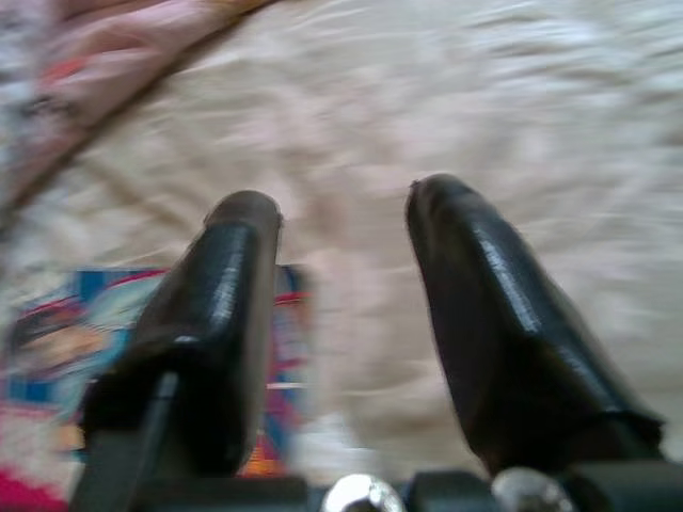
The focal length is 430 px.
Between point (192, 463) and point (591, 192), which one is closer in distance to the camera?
point (192, 463)

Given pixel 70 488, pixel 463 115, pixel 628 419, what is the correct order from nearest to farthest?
1. pixel 628 419
2. pixel 70 488
3. pixel 463 115

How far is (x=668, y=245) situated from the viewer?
0.822 ft

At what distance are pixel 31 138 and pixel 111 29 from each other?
114 mm

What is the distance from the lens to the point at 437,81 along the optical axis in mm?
338

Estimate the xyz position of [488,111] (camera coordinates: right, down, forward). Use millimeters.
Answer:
(112, -105, 316)

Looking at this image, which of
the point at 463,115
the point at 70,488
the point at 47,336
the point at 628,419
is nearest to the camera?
the point at 628,419

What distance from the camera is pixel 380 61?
356mm

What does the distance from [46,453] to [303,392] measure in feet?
0.459

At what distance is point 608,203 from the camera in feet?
0.881

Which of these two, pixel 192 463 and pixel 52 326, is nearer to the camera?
pixel 192 463

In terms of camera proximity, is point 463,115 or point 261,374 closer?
point 261,374

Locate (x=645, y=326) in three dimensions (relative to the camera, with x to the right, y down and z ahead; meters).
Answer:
(0.168, 0.041, 0.231)

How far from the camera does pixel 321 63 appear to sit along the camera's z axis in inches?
14.31

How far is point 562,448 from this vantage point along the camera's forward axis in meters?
0.066

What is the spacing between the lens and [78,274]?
280 mm

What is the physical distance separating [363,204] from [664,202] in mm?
190

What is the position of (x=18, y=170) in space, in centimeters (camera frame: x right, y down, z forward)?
(-25.4, -6.5, 33.8)

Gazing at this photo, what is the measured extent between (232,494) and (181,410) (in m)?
0.021

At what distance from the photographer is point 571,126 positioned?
30.1 centimetres

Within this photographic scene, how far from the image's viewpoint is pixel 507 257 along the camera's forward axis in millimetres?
65

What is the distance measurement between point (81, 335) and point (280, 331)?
0.401 feet

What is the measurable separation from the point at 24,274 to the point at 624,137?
0.420 m
